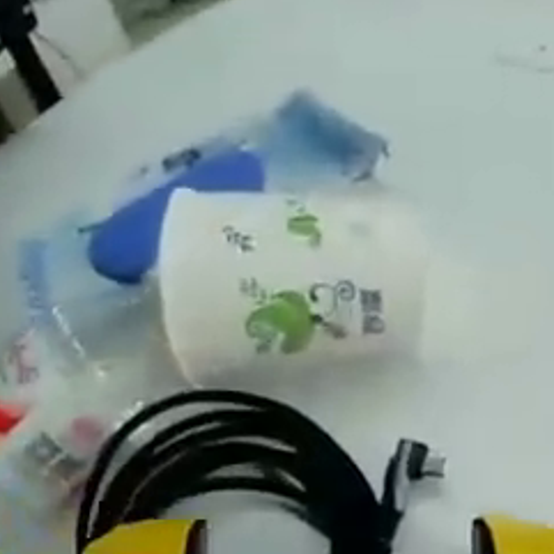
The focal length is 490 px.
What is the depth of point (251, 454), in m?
0.16
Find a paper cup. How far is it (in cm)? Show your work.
Location: (272, 281)
Edge pixels: (159, 286), (424, 286)
Size in pixels = 424 - 159 = 265 px
Actual size: about 8.2 cm
Depth = focal length * actual size / size in pixels = 490 * 8.2 / 265 = 15.2 cm
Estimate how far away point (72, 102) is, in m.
0.47
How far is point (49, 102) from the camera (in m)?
0.56
